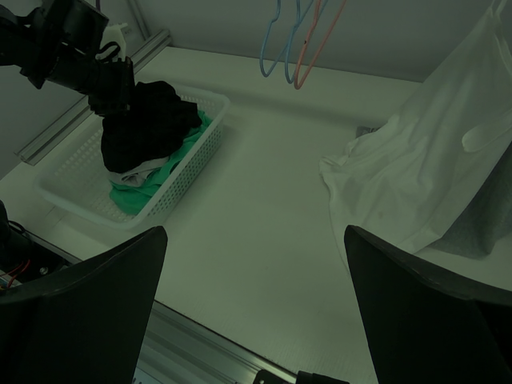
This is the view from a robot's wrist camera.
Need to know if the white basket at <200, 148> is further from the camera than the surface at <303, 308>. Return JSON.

{"answer": true}

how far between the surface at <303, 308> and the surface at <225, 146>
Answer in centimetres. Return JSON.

{"answer_cm": 39.3}

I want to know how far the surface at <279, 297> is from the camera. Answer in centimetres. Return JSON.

{"answer_cm": 49.1}

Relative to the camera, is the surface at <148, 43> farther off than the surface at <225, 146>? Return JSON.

{"answer": true}

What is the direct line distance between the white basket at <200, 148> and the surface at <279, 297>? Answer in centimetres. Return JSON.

{"answer_cm": 31.5}

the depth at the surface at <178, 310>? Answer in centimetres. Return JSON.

{"answer_cm": 50.1}

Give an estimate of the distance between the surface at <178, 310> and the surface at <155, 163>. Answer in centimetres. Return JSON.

{"answer_cm": 25.8}

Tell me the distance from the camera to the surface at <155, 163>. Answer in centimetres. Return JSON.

{"answer_cm": 56.3}

